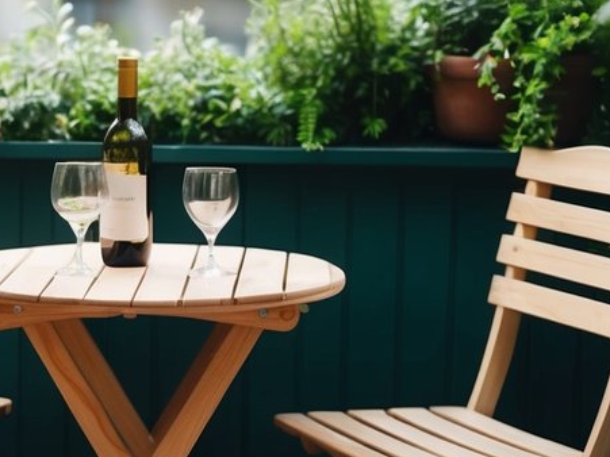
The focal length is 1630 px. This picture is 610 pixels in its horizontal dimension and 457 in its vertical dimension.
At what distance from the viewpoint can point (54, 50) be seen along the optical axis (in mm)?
3827

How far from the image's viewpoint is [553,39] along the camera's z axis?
353 cm

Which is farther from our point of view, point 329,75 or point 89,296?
point 329,75

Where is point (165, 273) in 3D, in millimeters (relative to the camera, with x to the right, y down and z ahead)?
(-275, 90, 3219)

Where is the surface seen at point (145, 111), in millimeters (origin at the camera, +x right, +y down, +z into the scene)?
(-368, -270, 3745)

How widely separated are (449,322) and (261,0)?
2.82 feet

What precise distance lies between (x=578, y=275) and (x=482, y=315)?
436 millimetres

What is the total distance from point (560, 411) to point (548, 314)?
0.42m

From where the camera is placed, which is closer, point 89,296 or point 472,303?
point 89,296

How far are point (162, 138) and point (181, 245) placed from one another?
0.29m

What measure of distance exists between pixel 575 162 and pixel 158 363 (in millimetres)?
1044

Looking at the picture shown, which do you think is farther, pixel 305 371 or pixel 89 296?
pixel 305 371

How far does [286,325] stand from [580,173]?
0.80m

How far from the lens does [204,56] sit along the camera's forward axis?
3.82 meters

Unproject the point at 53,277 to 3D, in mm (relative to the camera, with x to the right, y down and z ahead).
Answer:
(-489, 97, 3147)

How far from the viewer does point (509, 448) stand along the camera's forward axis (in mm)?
3297

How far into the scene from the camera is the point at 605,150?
345cm

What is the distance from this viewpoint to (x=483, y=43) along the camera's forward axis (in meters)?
3.75

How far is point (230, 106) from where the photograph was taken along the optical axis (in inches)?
147

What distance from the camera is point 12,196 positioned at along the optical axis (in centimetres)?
374

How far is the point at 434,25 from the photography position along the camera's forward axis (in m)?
3.74
